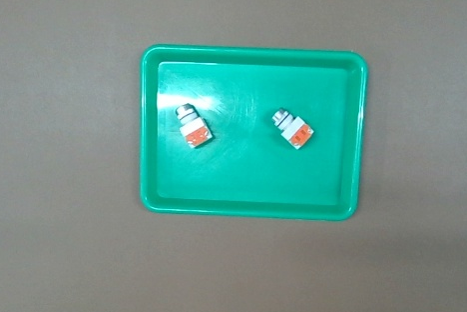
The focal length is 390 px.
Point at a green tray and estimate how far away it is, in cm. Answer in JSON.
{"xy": [245, 173], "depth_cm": 61.9}
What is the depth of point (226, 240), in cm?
63.6
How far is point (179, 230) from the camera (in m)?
0.634
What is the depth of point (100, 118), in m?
0.608
